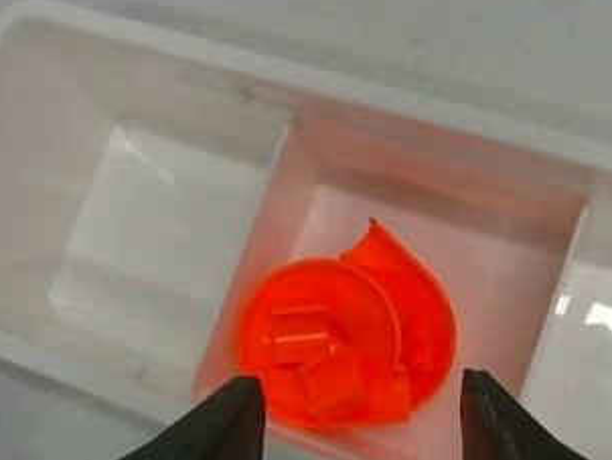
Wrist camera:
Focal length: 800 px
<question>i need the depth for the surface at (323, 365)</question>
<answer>The distance between the lens and the surface at (323, 365) is 22.1 cm.</answer>
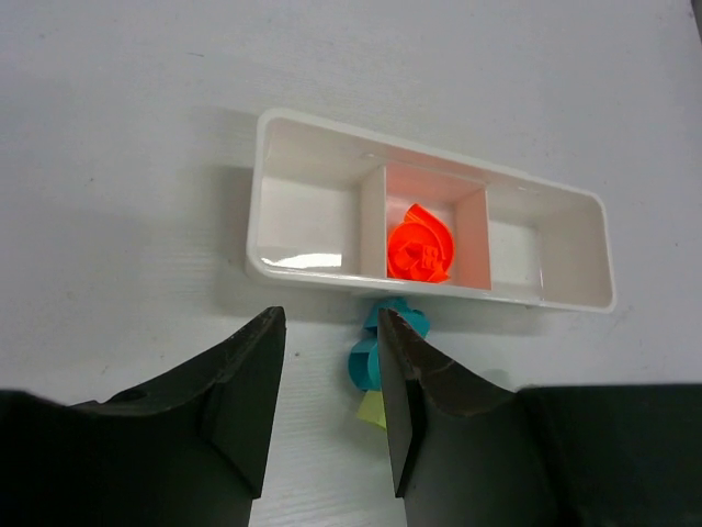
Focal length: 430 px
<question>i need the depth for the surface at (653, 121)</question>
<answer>The distance between the lens and the surface at (653, 121) is 52.0 cm.</answer>
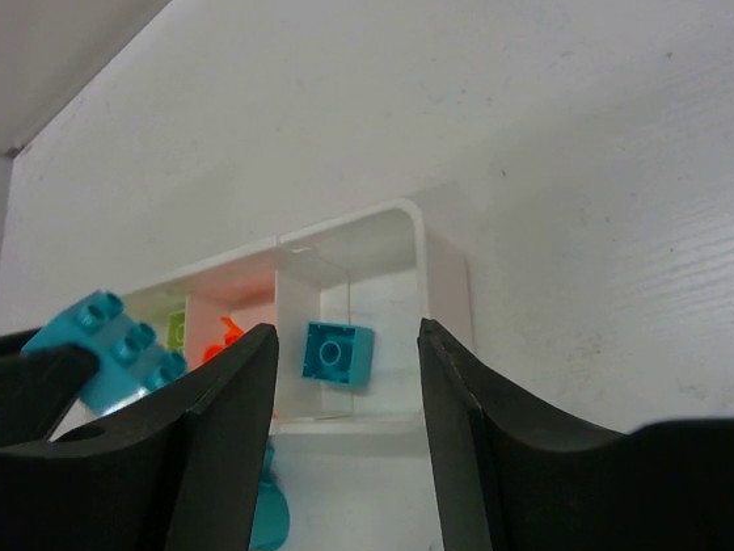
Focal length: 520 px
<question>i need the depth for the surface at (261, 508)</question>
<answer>The distance between the lens and the surface at (261, 508) is 29.8 cm.</answer>
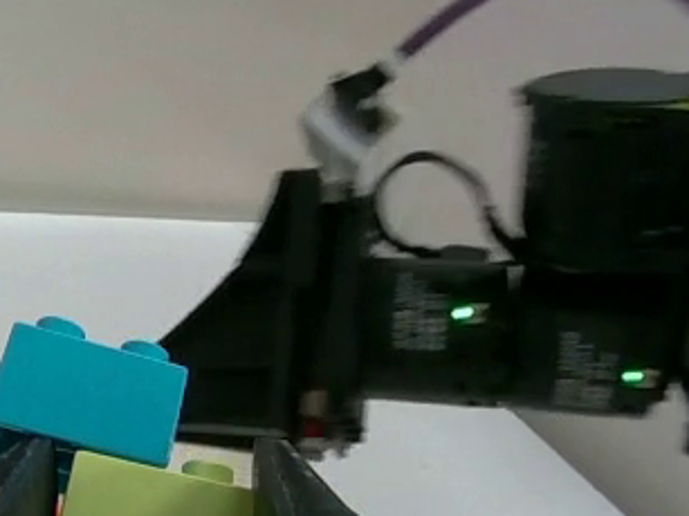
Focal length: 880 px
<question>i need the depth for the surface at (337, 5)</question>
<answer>The distance between the lens and the surface at (337, 5) is 93.4 cm.</answer>
